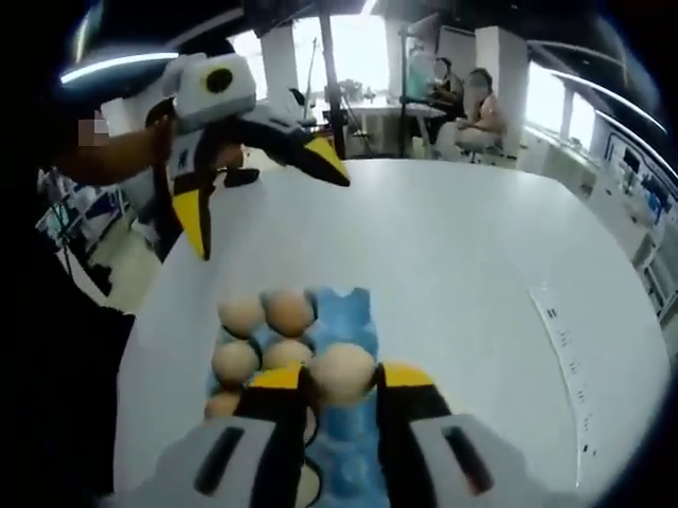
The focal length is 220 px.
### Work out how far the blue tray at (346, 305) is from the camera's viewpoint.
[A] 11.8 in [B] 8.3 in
B

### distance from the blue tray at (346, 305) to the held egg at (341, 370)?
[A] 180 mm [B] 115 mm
B

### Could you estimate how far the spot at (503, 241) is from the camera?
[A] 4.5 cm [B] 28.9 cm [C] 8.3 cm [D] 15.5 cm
B

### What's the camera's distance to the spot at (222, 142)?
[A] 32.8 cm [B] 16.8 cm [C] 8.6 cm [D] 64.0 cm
B

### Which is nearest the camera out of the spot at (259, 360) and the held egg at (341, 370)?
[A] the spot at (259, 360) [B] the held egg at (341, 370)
B

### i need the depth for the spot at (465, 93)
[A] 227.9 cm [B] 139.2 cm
B

